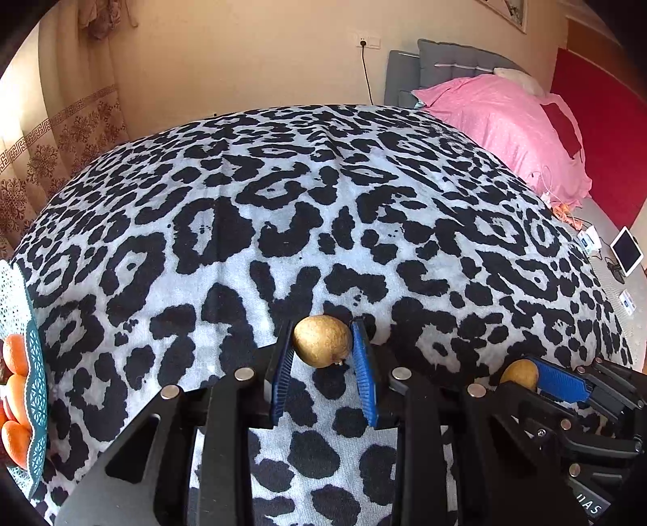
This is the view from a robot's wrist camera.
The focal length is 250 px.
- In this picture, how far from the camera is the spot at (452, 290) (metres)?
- 0.159 metres
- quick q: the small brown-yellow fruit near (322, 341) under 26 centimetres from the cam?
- yes
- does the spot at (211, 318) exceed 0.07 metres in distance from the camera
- yes
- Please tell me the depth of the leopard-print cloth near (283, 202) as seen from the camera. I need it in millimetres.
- 199 millimetres
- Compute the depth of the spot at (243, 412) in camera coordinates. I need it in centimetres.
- 6.5 centimetres
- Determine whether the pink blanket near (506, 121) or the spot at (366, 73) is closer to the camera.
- the pink blanket near (506, 121)
